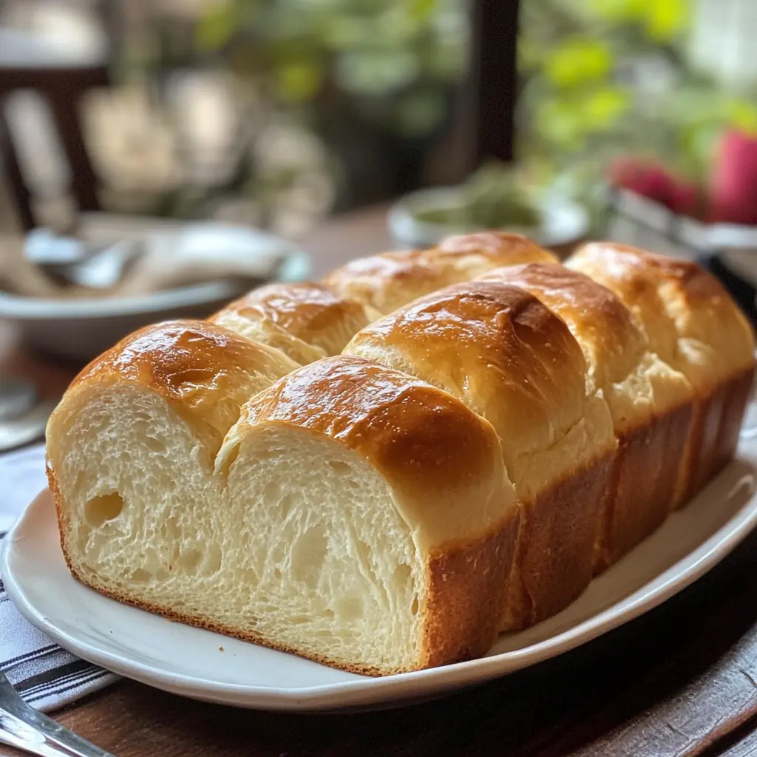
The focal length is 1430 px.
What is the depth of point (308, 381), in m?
0.45
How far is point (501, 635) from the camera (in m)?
0.46
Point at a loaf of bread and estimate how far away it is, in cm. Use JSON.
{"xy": [402, 444], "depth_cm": 42.9}
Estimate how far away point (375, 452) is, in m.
0.43
